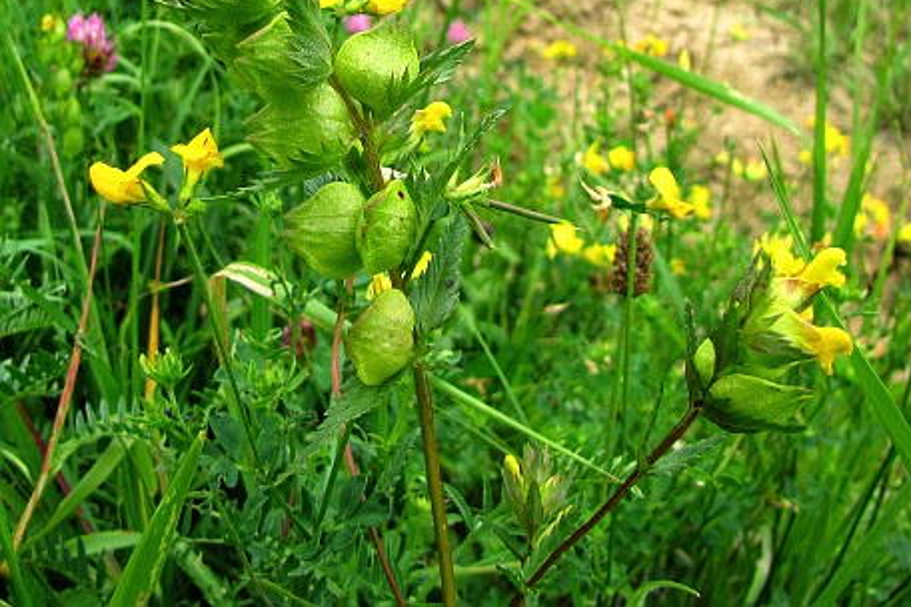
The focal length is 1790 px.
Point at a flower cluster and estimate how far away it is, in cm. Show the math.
Position in the image: (768, 340)
Edges: (726, 428), (824, 248)
Size in the image = sqrt((824 - 726)**2 + (428 - 248)**2) = 205 px
Real size ~ 3.6 cm
Depth = focal length * real size / size in the image = 1790 * 3.6 / 205 = 31.4 cm
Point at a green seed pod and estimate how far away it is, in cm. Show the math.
Position in the image: (378, 64)
Edges: (362, 102), (398, 20)
Size in the image = sqrt((398 - 362)**2 + (102 - 20)**2) = 90 px
Real size ~ 1.5 cm
Depth = focal length * real size / size in the image = 1790 * 1.5 / 90 = 29.8 cm
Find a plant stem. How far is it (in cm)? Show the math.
Position in the image: (612, 500)
Edges: (510, 606), (698, 408)
Size in the image = sqrt((698 - 510)**2 + (606 - 408)**2) = 273 px
Real size ~ 4.8 cm
Depth = focal length * real size / size in the image = 1790 * 4.8 / 273 = 31.5 cm
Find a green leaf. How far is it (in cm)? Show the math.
Position in the image: (440, 278)
Edges: (424, 330), (460, 214)
Size in the image = sqrt((460 - 424)**2 + (330 - 214)**2) = 121 px
Real size ~ 2.1 cm
Depth = focal length * real size / size in the image = 1790 * 2.1 / 121 = 31.1 cm
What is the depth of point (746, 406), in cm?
30.9
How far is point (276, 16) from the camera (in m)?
0.302
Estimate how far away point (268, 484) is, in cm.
35.8
